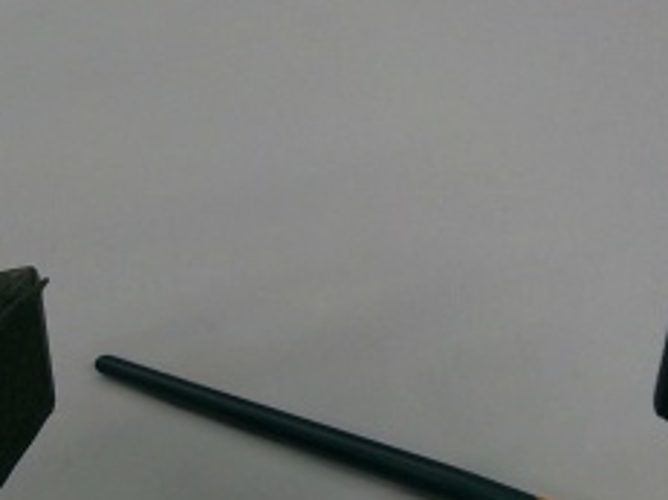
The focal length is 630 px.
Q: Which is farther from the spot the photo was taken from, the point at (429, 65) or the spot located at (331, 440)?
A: the point at (429, 65)
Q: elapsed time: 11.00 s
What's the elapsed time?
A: 11.00 s
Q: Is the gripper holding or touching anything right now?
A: No, nothing
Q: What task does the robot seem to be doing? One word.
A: Grasping
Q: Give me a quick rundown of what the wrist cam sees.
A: A thin, dark, rod-like object with a rounded tip lies diagonally on a plain light grey surface, running out of the bottom of the frame. Dark gripper parts show at the left and right edges. The rest of the surface looks empty.
